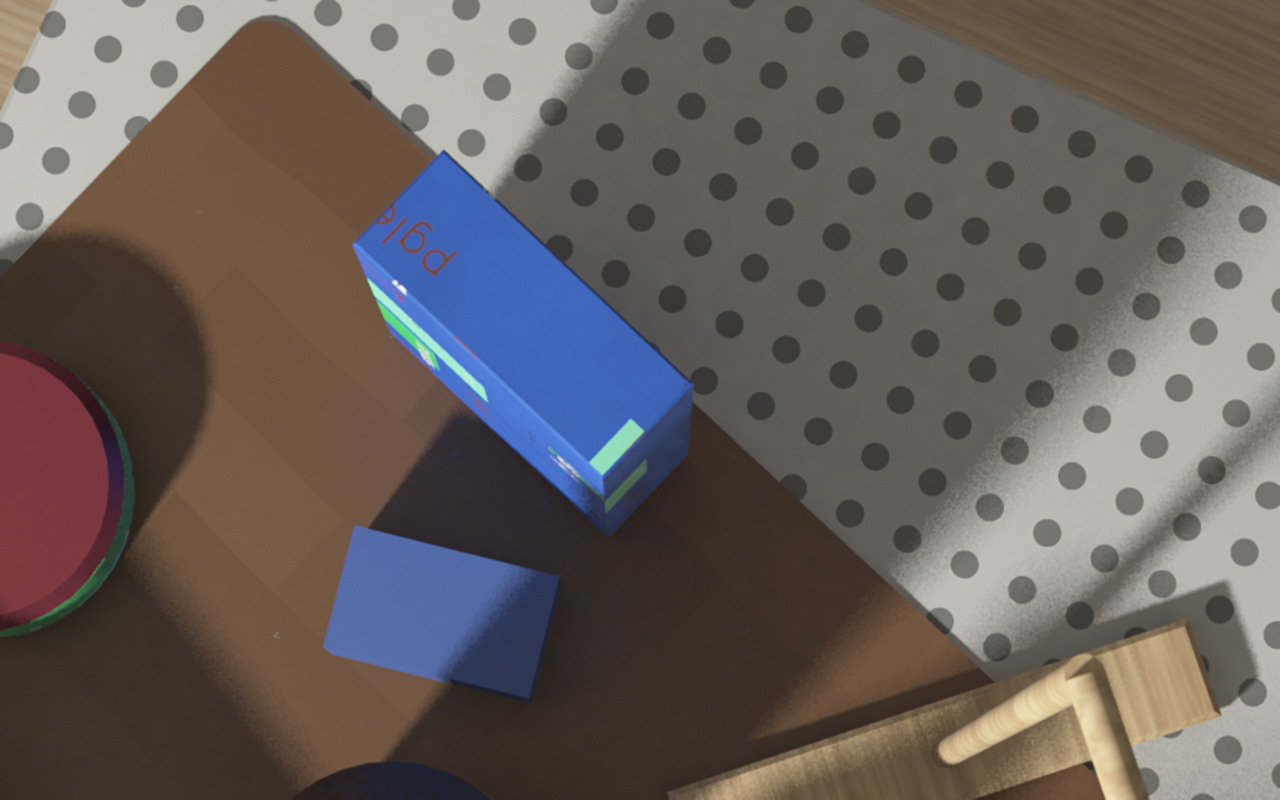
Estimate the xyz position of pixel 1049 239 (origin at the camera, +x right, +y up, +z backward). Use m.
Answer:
(0.122, 0.048, -1.339)

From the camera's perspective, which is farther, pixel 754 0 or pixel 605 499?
pixel 754 0

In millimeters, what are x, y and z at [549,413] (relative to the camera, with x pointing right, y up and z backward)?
(-23, -3, -1152)

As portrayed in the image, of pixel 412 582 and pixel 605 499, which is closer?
pixel 605 499

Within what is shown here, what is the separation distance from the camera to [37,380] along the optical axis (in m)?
1.297

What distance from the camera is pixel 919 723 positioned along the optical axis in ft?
4.294

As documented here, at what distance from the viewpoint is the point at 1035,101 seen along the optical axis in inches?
52.90

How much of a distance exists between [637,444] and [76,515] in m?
0.213

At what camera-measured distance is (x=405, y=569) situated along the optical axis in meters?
1.291

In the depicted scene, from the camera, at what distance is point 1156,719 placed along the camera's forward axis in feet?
4.294

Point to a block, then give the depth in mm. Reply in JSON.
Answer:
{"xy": [443, 614], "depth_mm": 1290}

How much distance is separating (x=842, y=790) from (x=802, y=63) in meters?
0.217

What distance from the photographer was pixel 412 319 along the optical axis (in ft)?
3.980

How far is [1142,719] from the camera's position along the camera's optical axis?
1309 mm

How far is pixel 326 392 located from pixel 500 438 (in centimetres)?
5.3

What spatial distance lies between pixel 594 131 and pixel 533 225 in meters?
0.034

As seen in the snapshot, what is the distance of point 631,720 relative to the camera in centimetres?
132.1
